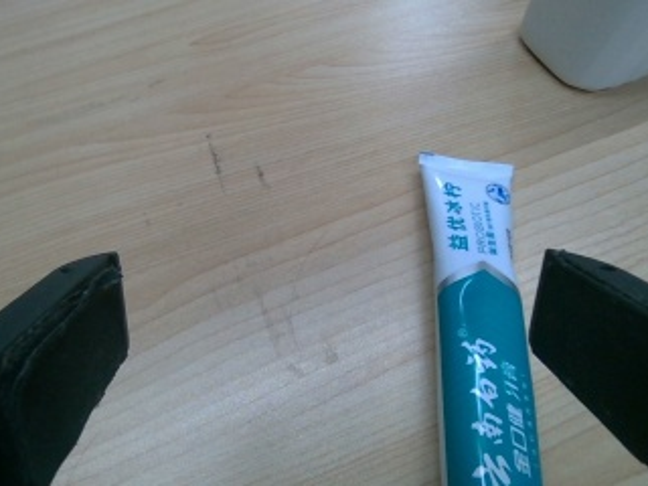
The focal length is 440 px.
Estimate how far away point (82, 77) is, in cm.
28.2
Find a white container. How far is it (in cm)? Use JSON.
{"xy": [612, 41], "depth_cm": 21.6}
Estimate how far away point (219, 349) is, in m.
0.193
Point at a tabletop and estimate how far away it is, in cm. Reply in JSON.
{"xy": [156, 102], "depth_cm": 26.6}
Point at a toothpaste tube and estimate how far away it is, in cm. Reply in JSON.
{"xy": [480, 335], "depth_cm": 16.5}
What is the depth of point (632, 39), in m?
0.213
